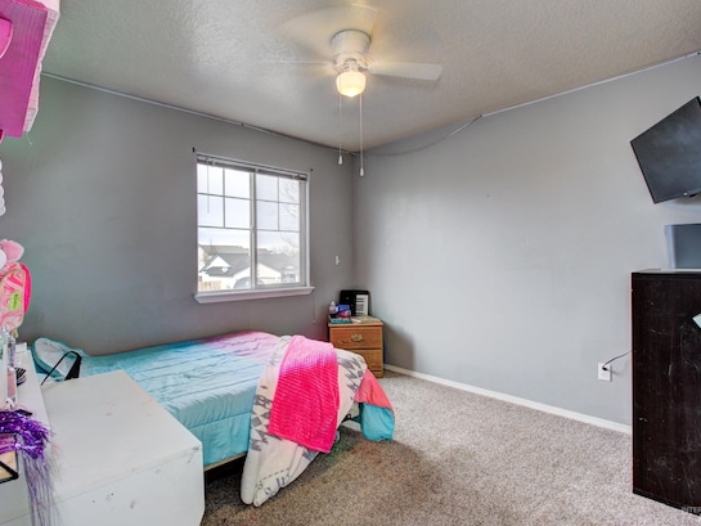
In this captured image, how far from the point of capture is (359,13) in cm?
187

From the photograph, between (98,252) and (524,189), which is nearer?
(98,252)

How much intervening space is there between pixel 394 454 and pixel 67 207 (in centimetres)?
265

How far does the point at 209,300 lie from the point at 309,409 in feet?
5.13

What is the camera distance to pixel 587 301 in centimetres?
284

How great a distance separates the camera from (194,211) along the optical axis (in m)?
3.13

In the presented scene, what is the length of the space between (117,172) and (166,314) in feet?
3.65

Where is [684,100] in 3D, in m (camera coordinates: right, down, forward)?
(2.05, -1.00, 2.47)

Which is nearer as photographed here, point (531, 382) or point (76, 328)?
point (76, 328)

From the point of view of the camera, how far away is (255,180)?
359 centimetres

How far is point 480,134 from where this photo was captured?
3.38 metres

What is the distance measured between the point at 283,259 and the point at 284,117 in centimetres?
135

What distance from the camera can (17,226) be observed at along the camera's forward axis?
7.58 ft

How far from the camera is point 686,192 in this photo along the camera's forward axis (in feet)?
7.30

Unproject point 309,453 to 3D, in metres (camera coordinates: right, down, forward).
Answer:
(-0.23, 1.02, 2.06)

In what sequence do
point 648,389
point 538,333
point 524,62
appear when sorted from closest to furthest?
point 648,389 → point 524,62 → point 538,333

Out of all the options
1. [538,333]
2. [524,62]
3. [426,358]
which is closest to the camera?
[524,62]

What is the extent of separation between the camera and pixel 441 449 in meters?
2.41

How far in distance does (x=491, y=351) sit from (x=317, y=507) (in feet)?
6.72

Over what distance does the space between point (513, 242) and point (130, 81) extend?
3070mm

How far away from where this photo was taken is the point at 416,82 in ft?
8.75

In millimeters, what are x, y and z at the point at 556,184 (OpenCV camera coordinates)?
(1536, -589, 2974)

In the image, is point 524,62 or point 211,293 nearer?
point 524,62
